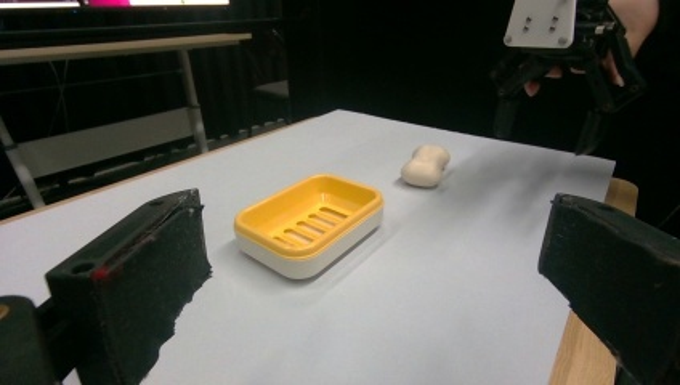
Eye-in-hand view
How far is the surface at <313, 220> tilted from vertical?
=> 90°.
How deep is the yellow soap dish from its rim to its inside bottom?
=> 2.6 cm.
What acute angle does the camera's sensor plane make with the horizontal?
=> 63°.
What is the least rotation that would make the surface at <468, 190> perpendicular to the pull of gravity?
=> 0°.
